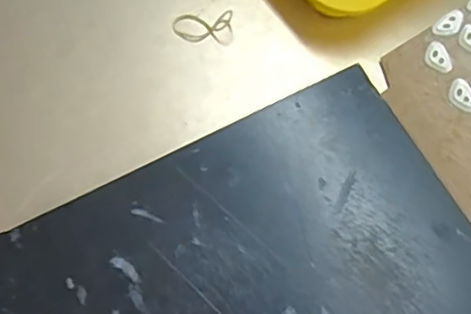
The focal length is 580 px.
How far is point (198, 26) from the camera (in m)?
0.447
